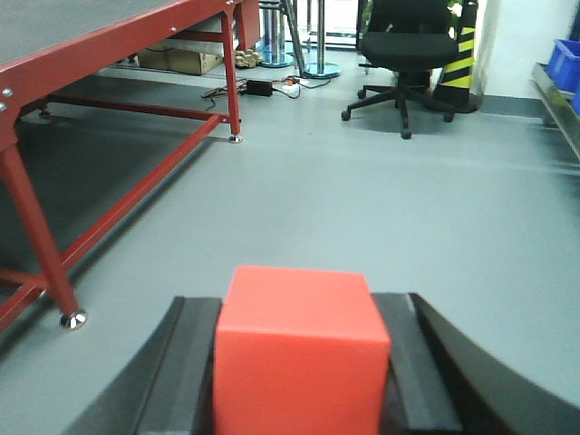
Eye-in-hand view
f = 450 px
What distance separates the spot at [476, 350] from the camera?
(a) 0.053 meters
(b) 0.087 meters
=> (b) 0.087 meters
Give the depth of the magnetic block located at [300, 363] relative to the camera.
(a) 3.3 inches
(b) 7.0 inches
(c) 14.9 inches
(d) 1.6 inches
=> (a) 3.3 inches
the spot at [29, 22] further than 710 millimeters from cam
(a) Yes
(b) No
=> (a) Yes
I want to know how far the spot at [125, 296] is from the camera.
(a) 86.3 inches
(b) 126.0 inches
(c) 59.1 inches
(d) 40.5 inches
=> (c) 59.1 inches
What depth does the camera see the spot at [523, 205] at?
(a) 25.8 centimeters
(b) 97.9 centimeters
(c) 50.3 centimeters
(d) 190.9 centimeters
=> (d) 190.9 centimeters
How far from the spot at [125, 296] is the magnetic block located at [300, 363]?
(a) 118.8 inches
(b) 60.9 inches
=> (b) 60.9 inches
